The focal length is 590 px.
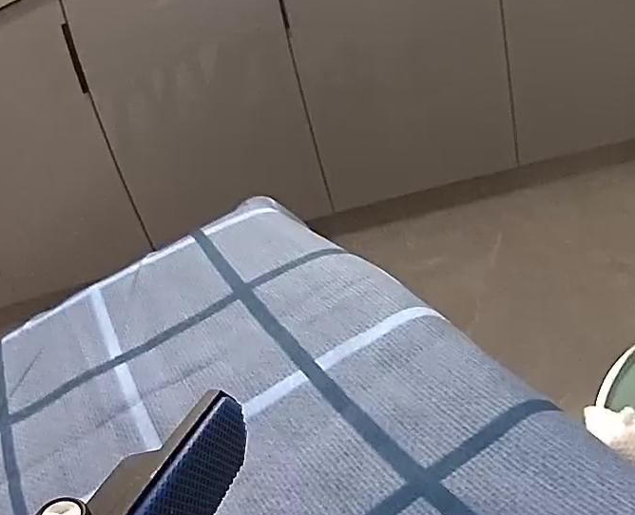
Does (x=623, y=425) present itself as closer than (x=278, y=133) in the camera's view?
Yes

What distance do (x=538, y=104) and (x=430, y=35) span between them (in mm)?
294

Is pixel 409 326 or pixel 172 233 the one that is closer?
pixel 409 326

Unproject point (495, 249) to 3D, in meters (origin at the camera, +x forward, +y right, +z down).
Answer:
(1.170, 0.365, -0.016)

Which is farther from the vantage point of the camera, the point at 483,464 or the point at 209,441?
the point at 483,464

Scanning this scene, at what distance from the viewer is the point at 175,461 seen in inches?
3.65

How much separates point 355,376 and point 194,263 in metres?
0.197

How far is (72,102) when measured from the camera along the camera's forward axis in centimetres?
111.7

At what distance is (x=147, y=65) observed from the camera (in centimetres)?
108.7

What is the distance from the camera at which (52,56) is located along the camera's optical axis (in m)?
1.061

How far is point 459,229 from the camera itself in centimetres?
125.6

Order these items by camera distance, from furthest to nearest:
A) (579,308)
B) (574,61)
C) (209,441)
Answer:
(574,61), (579,308), (209,441)

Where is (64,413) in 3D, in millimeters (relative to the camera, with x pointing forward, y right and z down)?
(370, -180, 106)

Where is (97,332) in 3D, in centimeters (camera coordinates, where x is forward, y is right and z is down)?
(43.2, -17.4, 5.8)

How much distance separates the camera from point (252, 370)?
14.10 inches

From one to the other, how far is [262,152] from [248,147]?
0.032 meters

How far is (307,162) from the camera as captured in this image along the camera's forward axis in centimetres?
122.5

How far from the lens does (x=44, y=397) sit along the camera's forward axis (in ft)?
1.266

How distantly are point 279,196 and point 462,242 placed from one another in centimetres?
40.6

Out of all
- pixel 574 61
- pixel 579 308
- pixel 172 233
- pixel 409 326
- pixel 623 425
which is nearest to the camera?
pixel 623 425

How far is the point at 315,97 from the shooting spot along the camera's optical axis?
1.143 metres

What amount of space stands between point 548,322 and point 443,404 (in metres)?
0.758

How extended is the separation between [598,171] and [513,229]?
0.973 ft
